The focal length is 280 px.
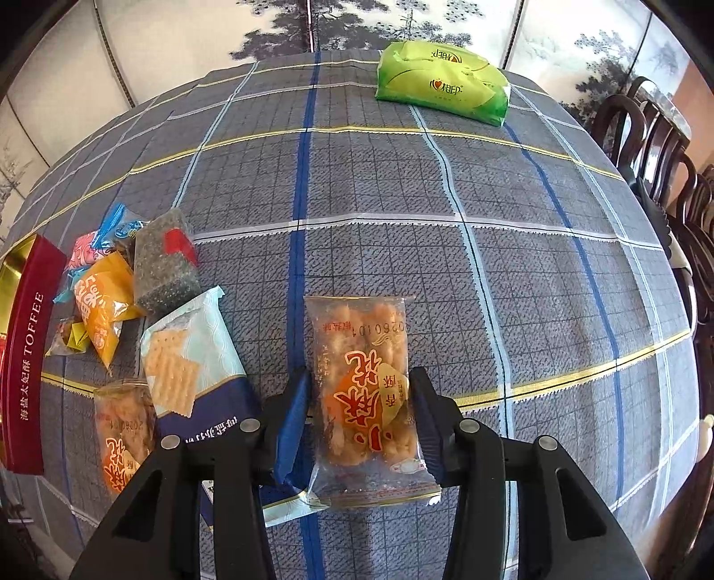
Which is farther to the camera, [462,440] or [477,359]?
[477,359]

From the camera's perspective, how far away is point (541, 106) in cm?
26.5

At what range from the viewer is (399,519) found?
9.9cm

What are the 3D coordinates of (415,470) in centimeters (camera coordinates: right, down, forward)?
(2.4, 6.9, 9.6)

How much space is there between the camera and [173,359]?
0.367ft

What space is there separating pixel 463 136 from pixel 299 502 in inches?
11.30

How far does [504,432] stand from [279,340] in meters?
0.125

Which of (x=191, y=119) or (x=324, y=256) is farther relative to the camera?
(x=191, y=119)

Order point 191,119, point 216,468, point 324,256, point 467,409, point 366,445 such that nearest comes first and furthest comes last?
point 216,468
point 366,445
point 467,409
point 324,256
point 191,119

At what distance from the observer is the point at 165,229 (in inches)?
5.12

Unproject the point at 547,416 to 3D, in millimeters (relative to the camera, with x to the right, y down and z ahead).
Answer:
(105, 63, 116)

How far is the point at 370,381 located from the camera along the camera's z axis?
107mm

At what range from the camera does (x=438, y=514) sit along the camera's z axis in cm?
9.9

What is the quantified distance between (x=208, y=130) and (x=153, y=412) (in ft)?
0.867

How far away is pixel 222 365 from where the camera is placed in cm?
11.2

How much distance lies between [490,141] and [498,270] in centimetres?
14.7

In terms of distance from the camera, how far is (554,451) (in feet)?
0.187

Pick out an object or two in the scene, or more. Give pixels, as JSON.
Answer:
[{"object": "clear fried-twist packet", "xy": [364, 379]}]
